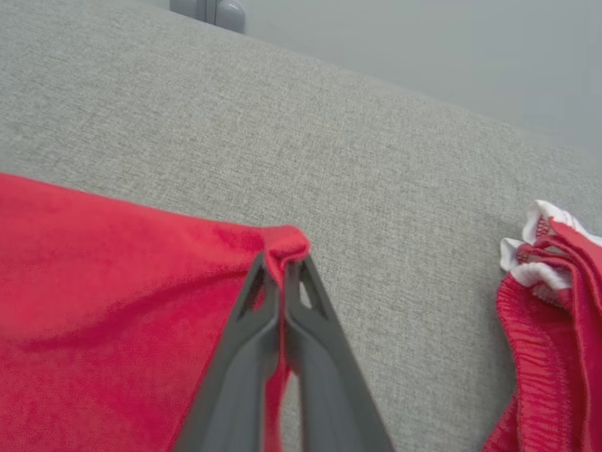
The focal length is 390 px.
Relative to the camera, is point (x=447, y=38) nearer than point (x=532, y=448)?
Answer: No.
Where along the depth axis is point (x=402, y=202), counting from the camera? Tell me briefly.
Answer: The z-distance from the camera to point (x=402, y=202) is 20.5 cm.
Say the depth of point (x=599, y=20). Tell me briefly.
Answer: Relative to the camera, point (x=599, y=20) sits at a depth of 44.9 cm.
